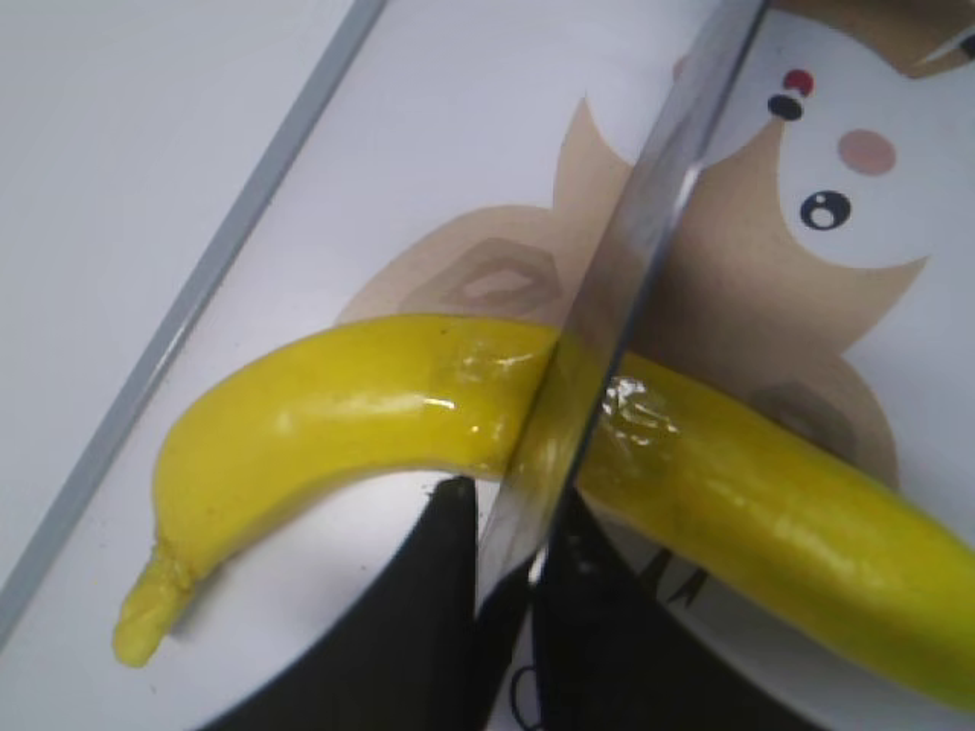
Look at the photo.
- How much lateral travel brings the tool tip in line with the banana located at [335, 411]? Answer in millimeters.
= 32 to the left
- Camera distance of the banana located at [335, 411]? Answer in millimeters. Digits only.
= 143
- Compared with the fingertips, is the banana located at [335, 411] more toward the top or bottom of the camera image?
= top
